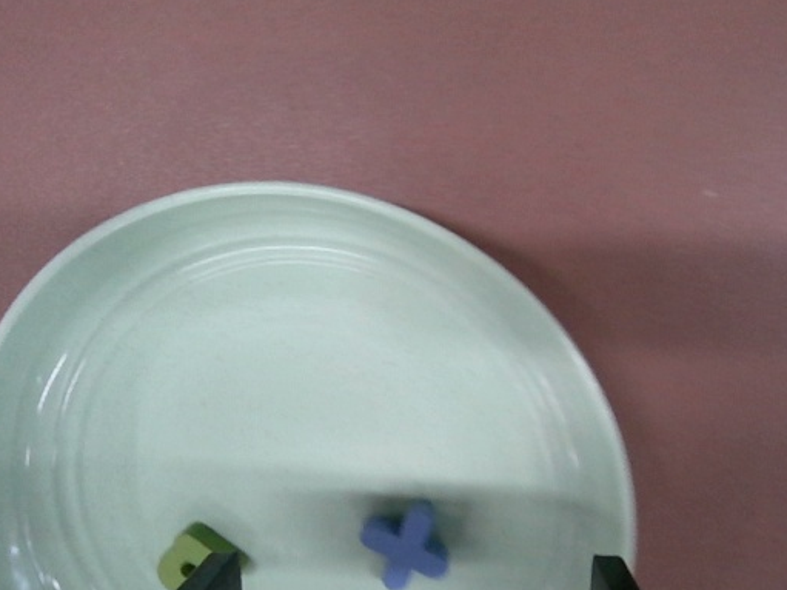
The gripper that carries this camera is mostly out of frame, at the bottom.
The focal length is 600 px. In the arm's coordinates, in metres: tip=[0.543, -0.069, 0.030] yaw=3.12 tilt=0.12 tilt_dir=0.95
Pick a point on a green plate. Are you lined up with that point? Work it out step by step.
Green plate: pixel (271, 364)
Spot straight below the gripper: (424, 549)
Error right in the picture ≈ -0.047 m
Error up in the picture ≈ 0.058 m
Picture right, in the arm's axes = (cos(yaw), sin(yaw)) = (cos(3.12), sin(3.12)) = (-1.000, 0.022)
Picture up, in the arm's axes = (-sin(yaw), cos(yaw)) = (-0.022, -1.000)
Move = error right · picture right + error up · picture up = -0.047 · (-1.000, 0.022) + 0.058 · (-0.022, -1.000) = (0.046, -0.059) m
New position = tip + move = (0.543, -0.069) + (0.046, -0.059) = (0.589, -0.128) m
Distance to move = √(0.046² + (-0.059)²) = 0.075 m
Lined up (within 0.02 m)? 0.075 ≥ 0.02, so no
